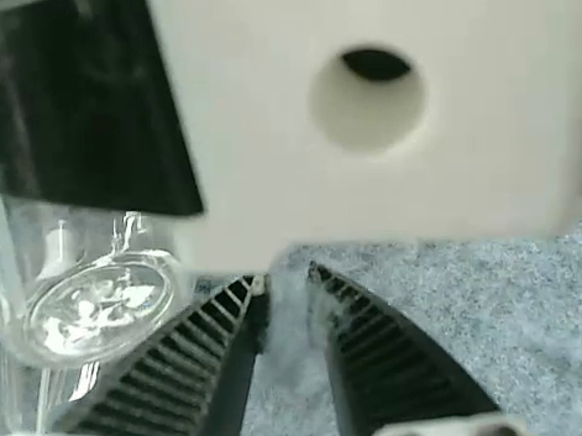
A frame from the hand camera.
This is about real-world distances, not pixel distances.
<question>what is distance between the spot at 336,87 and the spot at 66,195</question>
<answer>0.032 m</answer>
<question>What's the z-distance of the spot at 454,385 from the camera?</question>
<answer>0.090 m</answer>
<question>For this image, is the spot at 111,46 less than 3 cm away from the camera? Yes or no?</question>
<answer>no</answer>
